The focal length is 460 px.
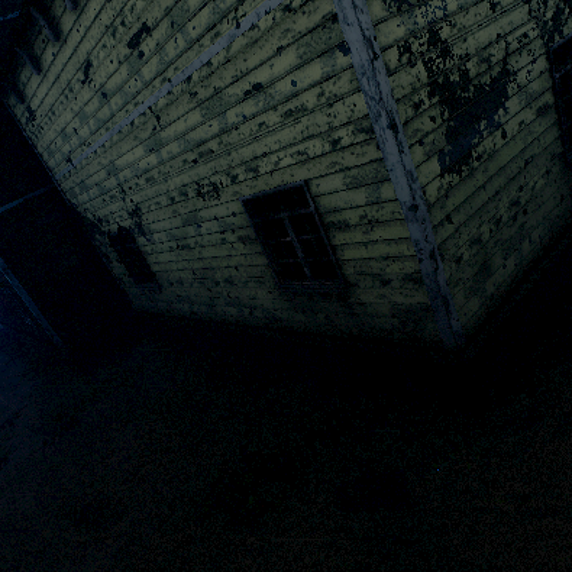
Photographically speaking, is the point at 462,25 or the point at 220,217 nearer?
the point at 462,25

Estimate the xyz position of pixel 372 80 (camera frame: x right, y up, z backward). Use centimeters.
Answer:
(76, 180, -445)

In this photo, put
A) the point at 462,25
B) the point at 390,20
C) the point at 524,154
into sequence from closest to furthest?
the point at 390,20, the point at 462,25, the point at 524,154

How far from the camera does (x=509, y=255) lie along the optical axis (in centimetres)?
605

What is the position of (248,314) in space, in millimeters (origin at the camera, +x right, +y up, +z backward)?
(-707, -573, -8543)

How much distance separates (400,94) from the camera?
467 centimetres

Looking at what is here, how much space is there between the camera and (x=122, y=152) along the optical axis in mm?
8560

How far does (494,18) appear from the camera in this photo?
5653 mm

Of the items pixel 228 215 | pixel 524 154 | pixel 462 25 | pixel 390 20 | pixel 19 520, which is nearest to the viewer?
pixel 390 20

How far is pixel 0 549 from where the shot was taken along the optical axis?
23.8ft

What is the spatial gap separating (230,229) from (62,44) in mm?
4194

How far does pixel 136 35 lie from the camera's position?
651cm

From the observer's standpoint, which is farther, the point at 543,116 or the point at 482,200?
the point at 543,116

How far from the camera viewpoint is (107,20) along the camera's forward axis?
6.78 meters

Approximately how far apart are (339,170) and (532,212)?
288 cm

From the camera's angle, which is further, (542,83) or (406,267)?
(542,83)

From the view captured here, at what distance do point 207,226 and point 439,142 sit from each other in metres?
4.04

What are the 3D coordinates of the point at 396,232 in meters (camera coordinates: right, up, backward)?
(1.17, 0.54, -5.16)

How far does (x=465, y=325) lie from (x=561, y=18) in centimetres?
431

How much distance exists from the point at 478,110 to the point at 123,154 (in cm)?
590

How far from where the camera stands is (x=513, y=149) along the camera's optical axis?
603 centimetres

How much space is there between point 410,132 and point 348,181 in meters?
0.80

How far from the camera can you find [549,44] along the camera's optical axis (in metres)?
6.50
